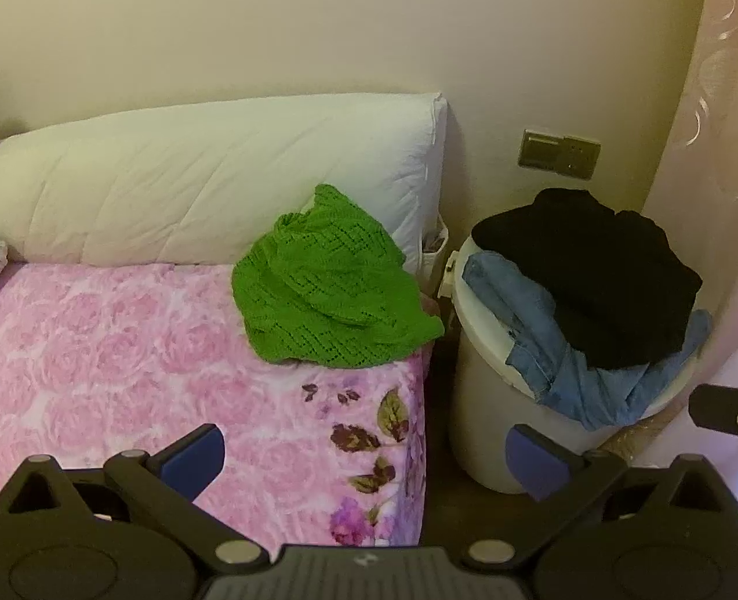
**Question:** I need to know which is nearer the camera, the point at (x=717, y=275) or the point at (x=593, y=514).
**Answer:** The point at (x=593, y=514)

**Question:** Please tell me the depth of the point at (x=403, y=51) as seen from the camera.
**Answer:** 701 millimetres

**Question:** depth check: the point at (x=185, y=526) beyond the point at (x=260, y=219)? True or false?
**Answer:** False

